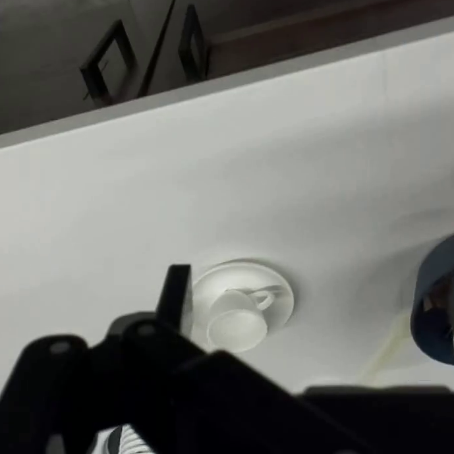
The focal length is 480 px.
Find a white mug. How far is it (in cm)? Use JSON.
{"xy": [237, 326], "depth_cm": 54.5}
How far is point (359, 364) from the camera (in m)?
0.620
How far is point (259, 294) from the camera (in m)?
0.535
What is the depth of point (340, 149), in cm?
44.1
